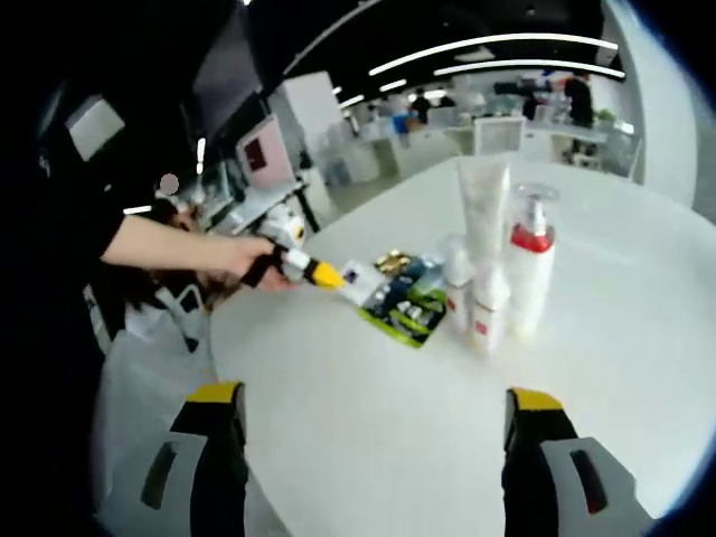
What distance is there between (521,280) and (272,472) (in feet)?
1.065

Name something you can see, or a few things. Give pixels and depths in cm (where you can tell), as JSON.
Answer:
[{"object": "white counter", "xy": [369, 425], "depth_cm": 21.1}, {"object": "white plastic bag", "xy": [140, 403]}, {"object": "small white sachet", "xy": [358, 276], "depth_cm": 41.5}, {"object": "tall white tube", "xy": [483, 224], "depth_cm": 20.2}, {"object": "pump bottle", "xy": [529, 280], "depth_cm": 17.9}]

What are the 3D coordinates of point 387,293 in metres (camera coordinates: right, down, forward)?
(0.024, 0.021, 0.359)

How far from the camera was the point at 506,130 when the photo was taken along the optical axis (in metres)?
1.248

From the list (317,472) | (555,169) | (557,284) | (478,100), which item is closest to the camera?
(317,472)

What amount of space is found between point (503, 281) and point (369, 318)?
0.648ft

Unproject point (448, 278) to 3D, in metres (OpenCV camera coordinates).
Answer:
(0.073, -0.002, 0.219)

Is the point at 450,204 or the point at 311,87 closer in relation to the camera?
the point at 450,204

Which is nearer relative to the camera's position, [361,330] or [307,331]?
[361,330]

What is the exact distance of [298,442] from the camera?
0.688 ft

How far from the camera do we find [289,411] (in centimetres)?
24.6

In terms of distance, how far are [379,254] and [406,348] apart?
23.2 cm

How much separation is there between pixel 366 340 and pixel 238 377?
21.6 cm

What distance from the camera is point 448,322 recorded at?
0.931ft

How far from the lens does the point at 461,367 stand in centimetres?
23.2

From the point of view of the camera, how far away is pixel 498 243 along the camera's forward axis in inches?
7.87

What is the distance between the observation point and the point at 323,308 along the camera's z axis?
38.4cm

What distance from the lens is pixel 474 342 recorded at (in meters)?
0.234
